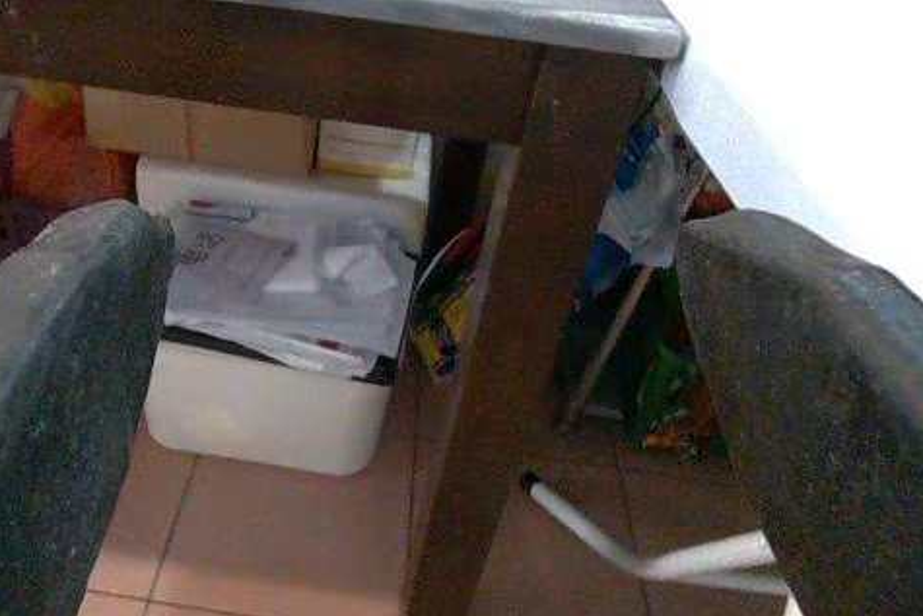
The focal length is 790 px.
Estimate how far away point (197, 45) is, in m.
0.479
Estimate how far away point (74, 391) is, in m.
0.070
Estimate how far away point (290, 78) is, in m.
0.487
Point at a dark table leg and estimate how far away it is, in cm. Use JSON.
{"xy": [550, 195], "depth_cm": 51.2}
